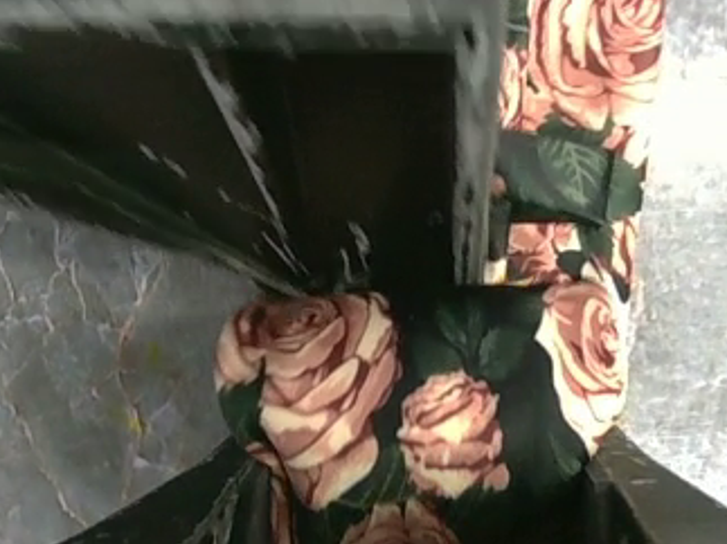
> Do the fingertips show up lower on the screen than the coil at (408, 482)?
No.
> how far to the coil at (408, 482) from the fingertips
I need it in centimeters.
It's 4.0 cm.
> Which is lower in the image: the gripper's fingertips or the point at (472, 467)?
In the image, the point at (472, 467) appears lower than the gripper's fingertips.
